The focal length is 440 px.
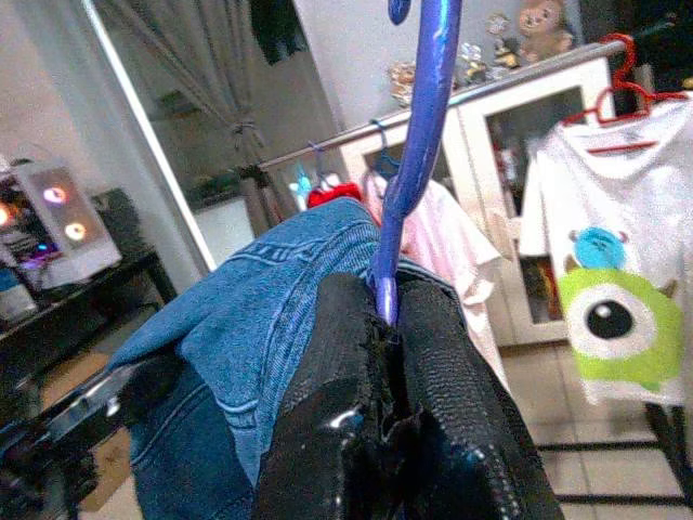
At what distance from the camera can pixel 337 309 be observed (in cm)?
7.6

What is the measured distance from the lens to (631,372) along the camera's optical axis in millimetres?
833

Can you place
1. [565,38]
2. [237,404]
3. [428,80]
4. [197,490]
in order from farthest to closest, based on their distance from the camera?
[565,38] → [197,490] → [237,404] → [428,80]

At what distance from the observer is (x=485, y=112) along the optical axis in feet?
3.704

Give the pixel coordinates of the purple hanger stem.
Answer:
(417, 130)

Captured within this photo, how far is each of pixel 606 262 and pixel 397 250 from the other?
851 millimetres

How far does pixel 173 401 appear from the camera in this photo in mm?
252

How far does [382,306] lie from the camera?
8.3 cm

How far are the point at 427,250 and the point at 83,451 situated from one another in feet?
2.135

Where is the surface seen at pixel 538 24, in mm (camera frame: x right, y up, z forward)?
(555, 661, 1252)

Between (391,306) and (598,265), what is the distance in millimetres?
862

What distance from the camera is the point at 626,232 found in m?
0.750

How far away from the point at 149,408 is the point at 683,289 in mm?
822

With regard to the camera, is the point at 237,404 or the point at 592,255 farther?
the point at 592,255

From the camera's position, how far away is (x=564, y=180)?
0.807m

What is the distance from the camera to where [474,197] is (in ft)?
3.964

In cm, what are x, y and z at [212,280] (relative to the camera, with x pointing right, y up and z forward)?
(-7.4, -1.5, 24.1)

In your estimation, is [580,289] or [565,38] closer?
[580,289]
